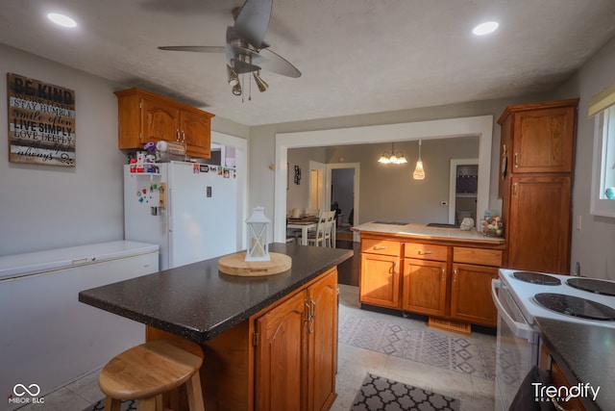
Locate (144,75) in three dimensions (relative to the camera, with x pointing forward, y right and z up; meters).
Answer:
(2.50, -1.41, 1.13)

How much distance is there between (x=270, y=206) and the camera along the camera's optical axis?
4195 millimetres

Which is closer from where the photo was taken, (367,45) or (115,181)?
(367,45)

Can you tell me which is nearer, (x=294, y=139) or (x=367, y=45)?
(x=367, y=45)

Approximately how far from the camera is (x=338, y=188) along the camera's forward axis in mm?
11375

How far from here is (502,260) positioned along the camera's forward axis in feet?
8.32

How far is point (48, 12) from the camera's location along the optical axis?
1608 millimetres

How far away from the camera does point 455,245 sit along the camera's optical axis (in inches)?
105

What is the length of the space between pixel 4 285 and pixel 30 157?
0.99 metres

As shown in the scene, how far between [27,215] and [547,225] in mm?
4024

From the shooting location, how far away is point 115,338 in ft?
7.14

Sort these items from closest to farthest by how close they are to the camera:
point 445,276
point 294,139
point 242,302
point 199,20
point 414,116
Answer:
point 242,302 < point 199,20 < point 445,276 < point 414,116 < point 294,139

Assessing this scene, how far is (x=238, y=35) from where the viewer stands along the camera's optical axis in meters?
1.37

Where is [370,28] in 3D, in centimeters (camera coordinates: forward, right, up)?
(174, 38, 107)

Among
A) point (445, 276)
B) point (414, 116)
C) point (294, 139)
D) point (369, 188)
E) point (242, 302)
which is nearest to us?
point (242, 302)

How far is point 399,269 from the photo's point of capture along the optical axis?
290 centimetres

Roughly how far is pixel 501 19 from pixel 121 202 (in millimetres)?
3215

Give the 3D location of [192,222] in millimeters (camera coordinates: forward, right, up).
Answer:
(2615, -1044, -157)

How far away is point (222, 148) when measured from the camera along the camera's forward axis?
4.79 metres

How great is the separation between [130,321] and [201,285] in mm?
1547

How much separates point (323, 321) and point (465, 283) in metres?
1.74

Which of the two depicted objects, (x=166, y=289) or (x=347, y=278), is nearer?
(x=166, y=289)

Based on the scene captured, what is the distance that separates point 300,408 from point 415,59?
2339 mm
